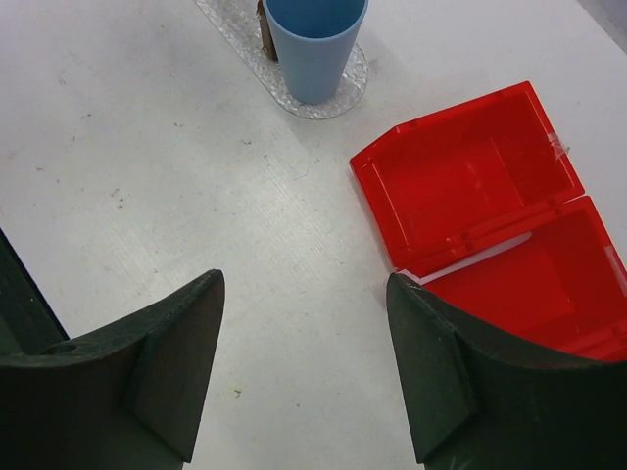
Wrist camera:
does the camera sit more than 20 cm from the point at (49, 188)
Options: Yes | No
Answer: Yes
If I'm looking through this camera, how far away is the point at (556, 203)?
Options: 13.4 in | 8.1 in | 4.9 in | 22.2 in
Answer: 13.4 in
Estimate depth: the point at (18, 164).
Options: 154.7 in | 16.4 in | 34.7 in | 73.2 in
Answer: 16.4 in
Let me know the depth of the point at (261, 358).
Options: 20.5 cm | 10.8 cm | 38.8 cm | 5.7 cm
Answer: 38.8 cm
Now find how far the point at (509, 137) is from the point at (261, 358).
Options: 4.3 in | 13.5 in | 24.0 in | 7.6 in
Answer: 13.5 in
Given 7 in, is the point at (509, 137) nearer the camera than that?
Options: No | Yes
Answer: No
